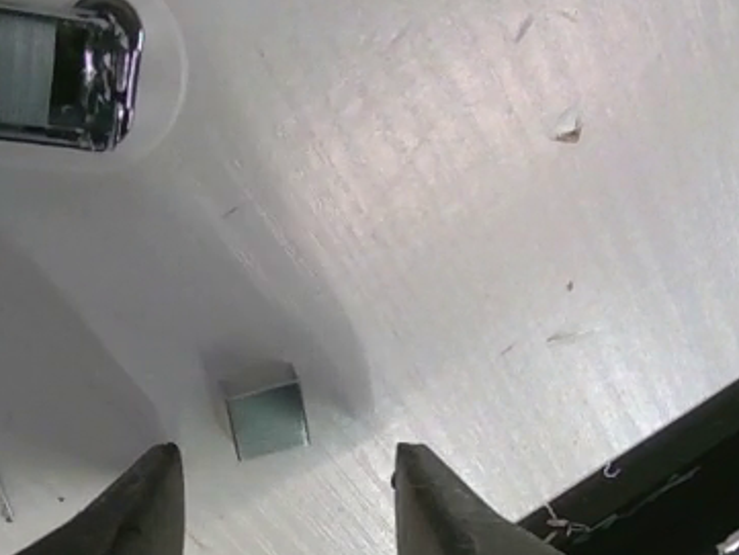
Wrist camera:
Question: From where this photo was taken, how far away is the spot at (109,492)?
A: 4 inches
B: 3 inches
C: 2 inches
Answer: A

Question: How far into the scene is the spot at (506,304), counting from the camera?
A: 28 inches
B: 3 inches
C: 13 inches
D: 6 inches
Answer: D

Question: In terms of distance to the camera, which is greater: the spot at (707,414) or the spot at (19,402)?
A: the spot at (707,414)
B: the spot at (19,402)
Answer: A

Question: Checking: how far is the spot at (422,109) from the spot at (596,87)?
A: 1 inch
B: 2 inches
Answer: A

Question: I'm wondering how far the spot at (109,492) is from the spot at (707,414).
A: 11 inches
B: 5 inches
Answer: B

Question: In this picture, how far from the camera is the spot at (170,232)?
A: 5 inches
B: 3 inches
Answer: A

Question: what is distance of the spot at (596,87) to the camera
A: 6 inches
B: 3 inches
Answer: A

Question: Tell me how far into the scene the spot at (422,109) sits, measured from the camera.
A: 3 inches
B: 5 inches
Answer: B

